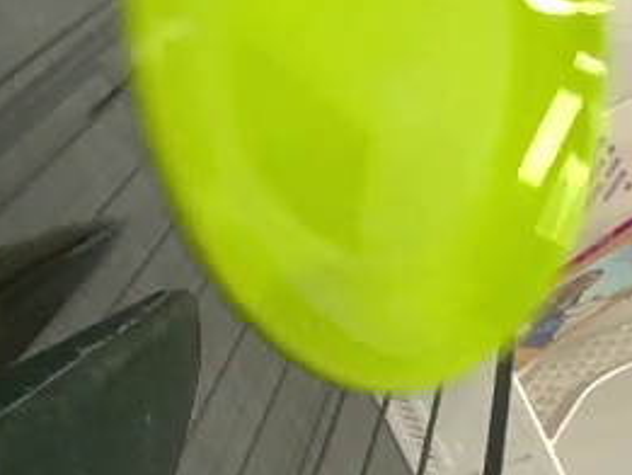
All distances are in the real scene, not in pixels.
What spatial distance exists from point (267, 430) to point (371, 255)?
0.307 m

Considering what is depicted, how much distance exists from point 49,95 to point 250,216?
32.4 centimetres

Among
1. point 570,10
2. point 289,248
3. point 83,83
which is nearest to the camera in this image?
point 289,248

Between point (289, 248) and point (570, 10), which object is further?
point (570, 10)

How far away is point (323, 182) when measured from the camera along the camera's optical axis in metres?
0.187

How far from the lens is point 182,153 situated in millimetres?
145

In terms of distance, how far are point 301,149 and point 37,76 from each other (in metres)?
0.314

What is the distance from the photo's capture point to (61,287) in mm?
255

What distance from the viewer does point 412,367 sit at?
19.4cm

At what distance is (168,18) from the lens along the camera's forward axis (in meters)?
0.147

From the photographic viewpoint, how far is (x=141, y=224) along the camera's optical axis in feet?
1.574

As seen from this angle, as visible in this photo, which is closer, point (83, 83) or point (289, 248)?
point (289, 248)

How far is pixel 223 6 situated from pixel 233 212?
3.5cm

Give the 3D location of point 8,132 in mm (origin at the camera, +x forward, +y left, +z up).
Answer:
(437, 131, 46)

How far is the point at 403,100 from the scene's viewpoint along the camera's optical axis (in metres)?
0.204

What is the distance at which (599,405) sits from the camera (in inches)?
26.09

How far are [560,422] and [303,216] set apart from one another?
509 mm

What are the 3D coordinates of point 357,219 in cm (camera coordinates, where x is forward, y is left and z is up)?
(19.5, -0.9, 0.4)

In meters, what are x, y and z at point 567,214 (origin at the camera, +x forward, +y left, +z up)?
(0.234, -0.064, 0.006)

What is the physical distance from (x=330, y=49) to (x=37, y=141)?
0.290 metres

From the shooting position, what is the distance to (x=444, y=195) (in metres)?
0.217

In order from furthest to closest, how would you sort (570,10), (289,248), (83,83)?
(83,83), (570,10), (289,248)
